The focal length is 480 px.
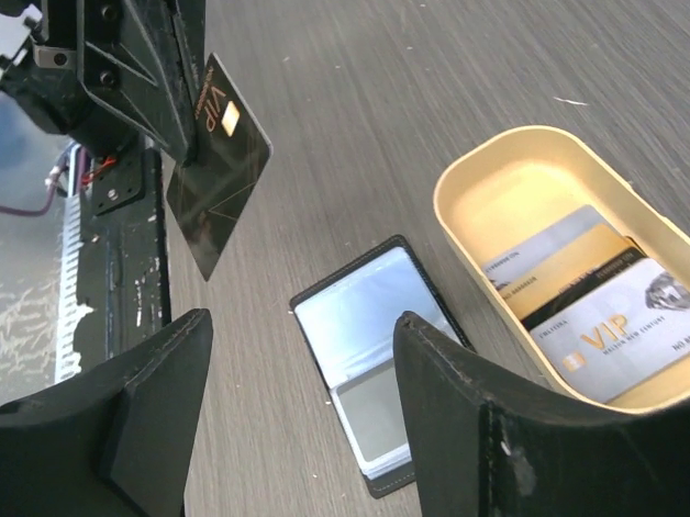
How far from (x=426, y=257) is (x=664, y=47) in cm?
23.5

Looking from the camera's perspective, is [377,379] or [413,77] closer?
[377,379]

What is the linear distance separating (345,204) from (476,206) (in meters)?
0.107

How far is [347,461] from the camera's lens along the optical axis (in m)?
0.317

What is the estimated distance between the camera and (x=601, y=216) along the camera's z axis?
322 mm

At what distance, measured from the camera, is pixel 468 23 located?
44.8cm

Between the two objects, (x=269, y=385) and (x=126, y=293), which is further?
(x=126, y=293)

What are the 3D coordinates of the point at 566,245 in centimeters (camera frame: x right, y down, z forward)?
(14.3, -0.8, 31.9)

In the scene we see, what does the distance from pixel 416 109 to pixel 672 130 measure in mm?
187

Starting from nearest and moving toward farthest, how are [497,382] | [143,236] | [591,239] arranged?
[497,382], [591,239], [143,236]

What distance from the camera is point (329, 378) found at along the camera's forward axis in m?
0.339

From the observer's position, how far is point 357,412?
31.6cm

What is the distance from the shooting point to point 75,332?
0.446 meters

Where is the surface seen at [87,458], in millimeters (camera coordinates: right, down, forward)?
(-37, 29, 66)

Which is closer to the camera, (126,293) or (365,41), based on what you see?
(126,293)

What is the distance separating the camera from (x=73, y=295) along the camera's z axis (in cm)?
47.0

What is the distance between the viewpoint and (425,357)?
0.112m

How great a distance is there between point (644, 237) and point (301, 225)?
248 mm

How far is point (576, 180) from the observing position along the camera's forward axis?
340mm

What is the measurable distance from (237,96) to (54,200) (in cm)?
49.6

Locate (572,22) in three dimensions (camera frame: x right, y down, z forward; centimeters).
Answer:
(18.8, -19.6, 40.8)

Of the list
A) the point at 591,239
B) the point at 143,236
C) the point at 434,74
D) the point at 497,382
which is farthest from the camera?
the point at 143,236

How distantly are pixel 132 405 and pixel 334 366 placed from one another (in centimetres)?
26.6
